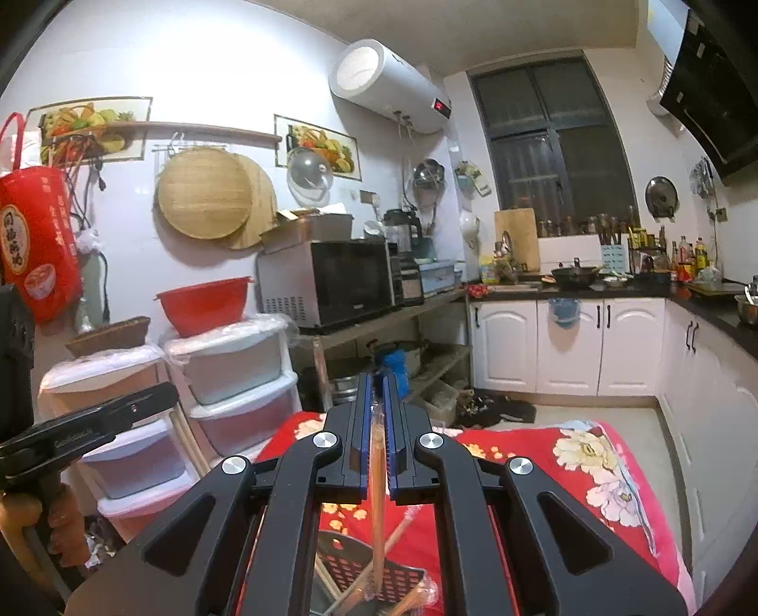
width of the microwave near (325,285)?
In reality, the microwave near (325,285) is 26.8 centimetres wide.
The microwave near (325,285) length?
Based on the photo, the length of the microwave near (325,285) is estimated at 50.7 centimetres.
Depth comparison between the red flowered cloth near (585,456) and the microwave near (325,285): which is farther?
Seen from the camera, of the red flowered cloth near (585,456) and the microwave near (325,285) the further one is the microwave.
